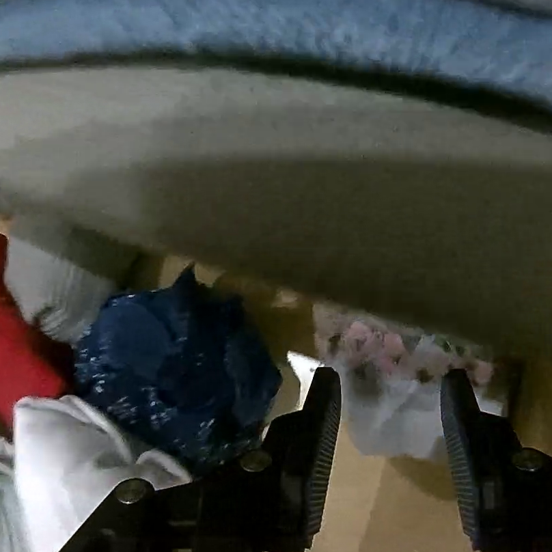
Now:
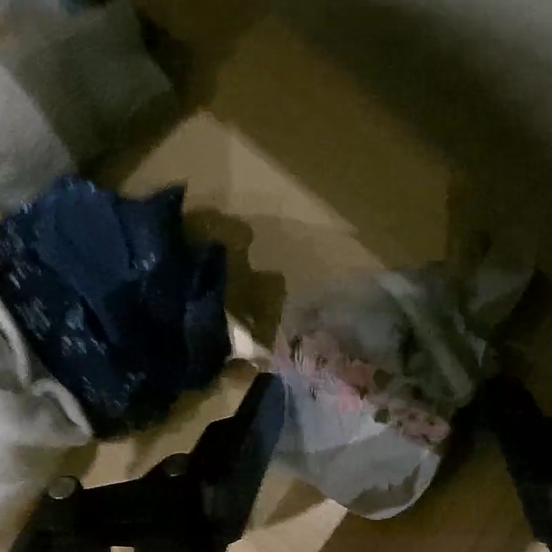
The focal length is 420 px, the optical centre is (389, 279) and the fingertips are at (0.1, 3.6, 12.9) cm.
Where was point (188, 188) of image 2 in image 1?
[196, 266]
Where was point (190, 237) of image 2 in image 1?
[210, 299]
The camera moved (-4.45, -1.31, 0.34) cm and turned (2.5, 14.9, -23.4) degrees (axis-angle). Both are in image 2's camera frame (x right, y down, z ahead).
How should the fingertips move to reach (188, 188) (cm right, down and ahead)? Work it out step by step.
In image 1: (196, 266)
Lens distortion: large, but it has little effect on this depth
Without the rotation = (196, 266) rotated by (-2.5, -14.9, 23.4) degrees = (69, 171)
Parallax in x = 69 - 188 = -119 px
Pixels from centre = 69 - 389 = -320 px
Depth = (focal length * move right - pixels from centre * move ahead) / parallax = (420 * (-4.45) - (-320) * 0.34) / (-119) = (-1869 - (-108.8)) / (-119) = -1760.2 / (-119) = 14.8 cm
Right of the camera ~ -7.8 cm
Down from the camera ~ -3.5 cm
Offset = (right, down, depth) - fingertips = (-7.8, -3.5, 14.8) - (0.1, 3.6, 12.9) = (-7.9, -7.1, 1.9) cm
Would the fingertips close on that exact spot? no
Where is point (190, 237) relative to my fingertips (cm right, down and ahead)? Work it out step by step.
In image 1: (210, 299)
Lens distortion: large, but it has little effect on this depth
Without the rotation = (210, 299) rotated by (-2.5, -14.9, 23.4) degrees = (69, 212)
Parallax in x = 69 - 190 = -121 px
Pixels from centre = 69 - 389 = -320 px
Depth = (focal length * move right - pixels from centre * move ahead) / parallax = (420 * (-4.45) - (-320) * 0.34) / (-121) = (-1869 - (-108.8)) / (-121) = -1760.2 / (-121) = 14.5 cm
Right of the camera ~ -7.5 cm
Down from the camera ~ -1.6 cm
Offset = (right, down, depth) - fingertips = (-7.5, -1.6, 14.5) - (0.1, 3.6, 12.9) = (-7.6, -5.2, 1.6) cm
Would the fingertips close on that exact spot? no
